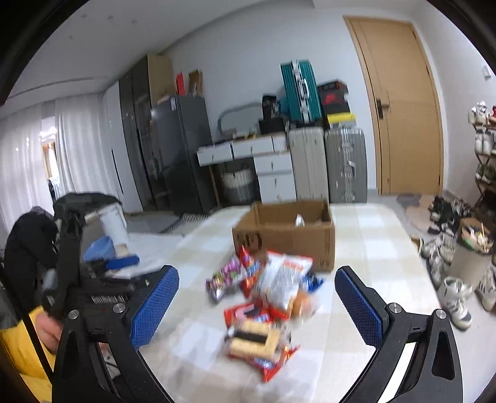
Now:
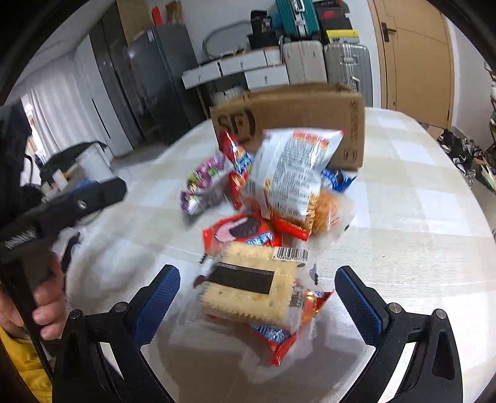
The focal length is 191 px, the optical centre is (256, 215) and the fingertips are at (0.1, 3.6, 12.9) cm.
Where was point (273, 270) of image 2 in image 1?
[267, 333]
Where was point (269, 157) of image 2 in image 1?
[269, 275]
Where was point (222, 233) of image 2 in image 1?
[238, 314]
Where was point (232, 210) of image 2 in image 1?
[243, 299]
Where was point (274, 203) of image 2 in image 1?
[270, 300]
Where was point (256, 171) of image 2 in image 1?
[261, 282]
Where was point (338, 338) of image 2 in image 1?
[301, 373]
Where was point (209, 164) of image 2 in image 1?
[229, 266]
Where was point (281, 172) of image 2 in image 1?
[275, 283]
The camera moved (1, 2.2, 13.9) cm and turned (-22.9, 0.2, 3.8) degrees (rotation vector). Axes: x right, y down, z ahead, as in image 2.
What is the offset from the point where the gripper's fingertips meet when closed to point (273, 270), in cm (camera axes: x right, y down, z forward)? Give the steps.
Match in image 1: (267, 333)
Lens distortion: too large to triangulate
Depth by eye: about 11.8 cm
Right of the camera = (x - centre x) * depth / focal length = (273 - 256) * 11.8 / 191 = 1.1 cm
Down from the camera = (y - centre y) * depth / focal length = (270 - 215) * 11.8 / 191 = 3.4 cm
Offset = (right, down, depth) - fingertips = (1.1, 3.4, 11.8) - (0.1, 3.6, 12.9) = (1.0, -0.2, -1.1) cm
Would the fingertips close on that exact spot? yes
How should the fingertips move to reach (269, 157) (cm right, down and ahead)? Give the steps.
Match in image 1: (269, 275)
Lens distortion: too large to triangulate
Depth by eye: about 15.0 cm
Right of the camera = (x - centre x) * depth / focal length = (269 - 256) * 15.0 / 191 = 1.0 cm
Down from the camera = (y - centre y) * depth / focal length = (157 - 215) * 15.0 / 191 = -4.6 cm
Offset = (right, down, depth) - fingertips = (1.0, -4.6, 15.0) - (0.1, 3.6, 12.9) = (0.9, -8.2, 2.1) cm
Would the fingertips close on that exact spot? no
